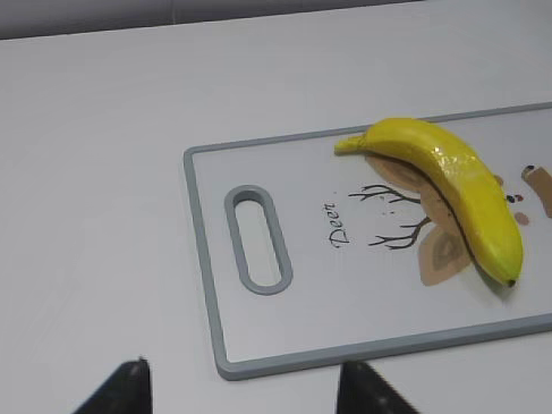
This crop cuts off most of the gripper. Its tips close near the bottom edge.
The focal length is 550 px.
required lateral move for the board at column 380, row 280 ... Right.
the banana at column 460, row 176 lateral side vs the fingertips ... Right.
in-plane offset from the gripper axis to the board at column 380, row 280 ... Right 10cm, then down 9cm.
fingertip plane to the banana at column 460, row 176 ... 32cm.
